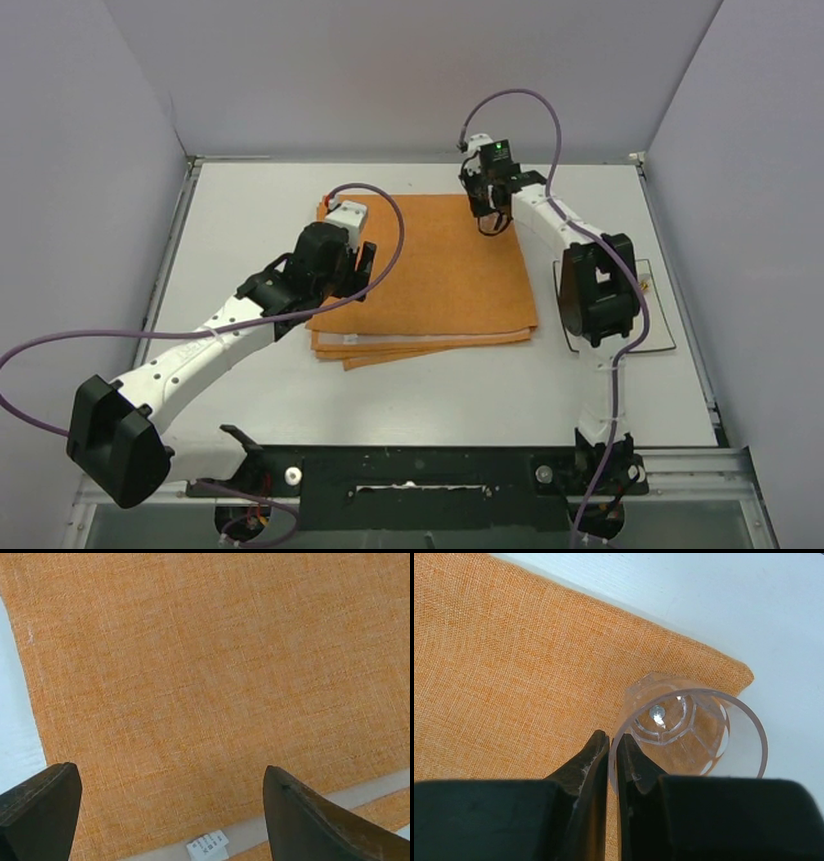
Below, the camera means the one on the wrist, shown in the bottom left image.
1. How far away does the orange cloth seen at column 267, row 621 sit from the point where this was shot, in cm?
31.7 cm.
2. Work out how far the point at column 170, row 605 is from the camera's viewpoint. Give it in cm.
32.0 cm.
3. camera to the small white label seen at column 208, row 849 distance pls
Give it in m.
0.298 m.
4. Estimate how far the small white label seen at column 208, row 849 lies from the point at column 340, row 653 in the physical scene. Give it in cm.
16.8 cm.
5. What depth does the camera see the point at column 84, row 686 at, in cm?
31.1 cm.
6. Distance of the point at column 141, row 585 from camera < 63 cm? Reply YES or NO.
YES.
